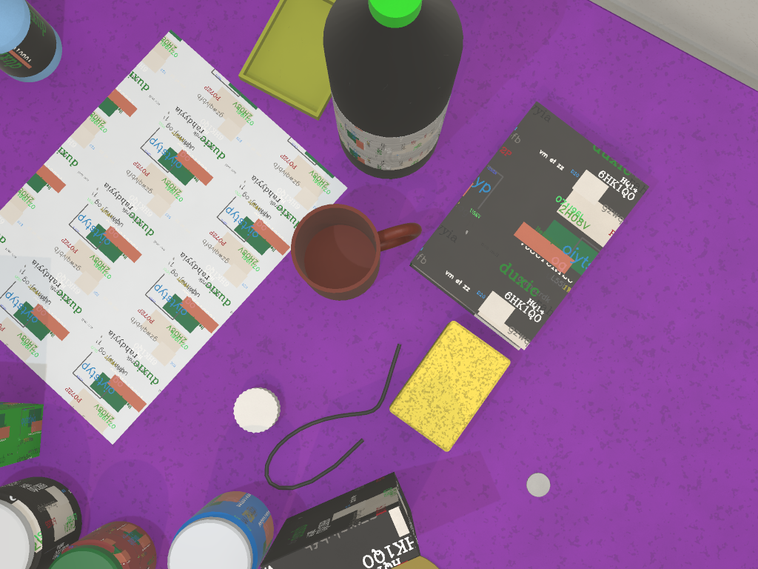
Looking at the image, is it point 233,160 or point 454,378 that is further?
point 233,160

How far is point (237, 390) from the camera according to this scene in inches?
31.65

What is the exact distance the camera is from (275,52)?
2.703 ft

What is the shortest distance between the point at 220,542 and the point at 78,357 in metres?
0.235

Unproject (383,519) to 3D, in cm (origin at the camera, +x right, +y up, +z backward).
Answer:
(0.3, -15.4, -61.7)

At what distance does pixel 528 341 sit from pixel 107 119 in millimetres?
410

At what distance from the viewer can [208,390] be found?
0.804 m

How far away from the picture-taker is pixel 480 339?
0.773 meters

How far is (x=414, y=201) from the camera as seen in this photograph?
32.16 inches

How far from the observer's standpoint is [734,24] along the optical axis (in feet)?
2.608

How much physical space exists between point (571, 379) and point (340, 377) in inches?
7.75

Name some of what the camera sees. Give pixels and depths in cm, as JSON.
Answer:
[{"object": "cap", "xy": [257, 410], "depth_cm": 78.2}]

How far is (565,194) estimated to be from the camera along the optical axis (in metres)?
0.786

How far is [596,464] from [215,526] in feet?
1.079

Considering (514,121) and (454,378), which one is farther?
(514,121)

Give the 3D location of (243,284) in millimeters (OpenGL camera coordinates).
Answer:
(-116, 0, -811)

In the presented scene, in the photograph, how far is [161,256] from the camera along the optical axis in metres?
0.813
